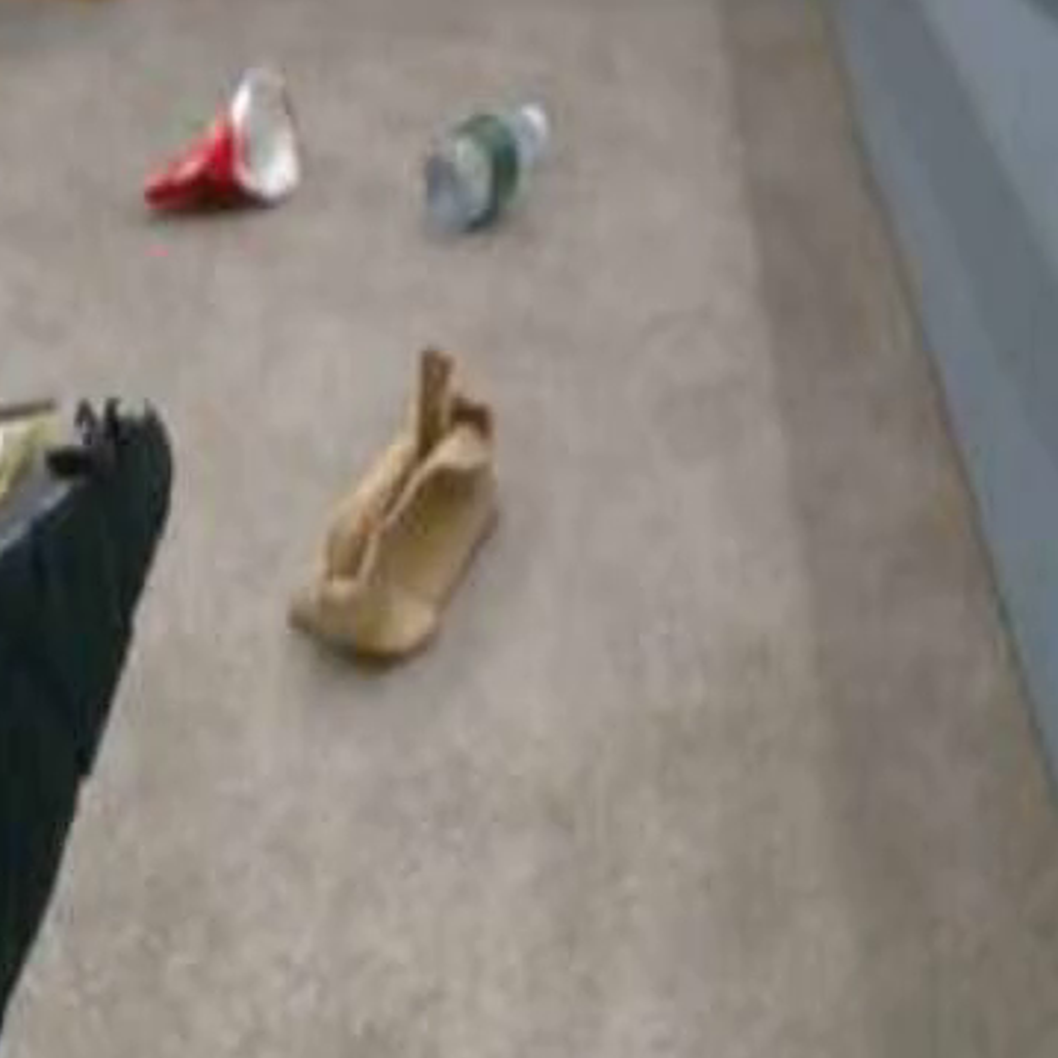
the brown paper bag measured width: 75 mm
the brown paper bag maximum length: 150 mm
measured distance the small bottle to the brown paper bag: 418 mm
